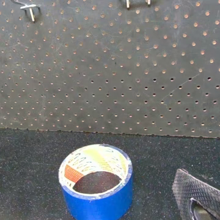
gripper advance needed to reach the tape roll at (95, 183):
112 millimeters
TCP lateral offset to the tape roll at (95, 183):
right 10 millimeters
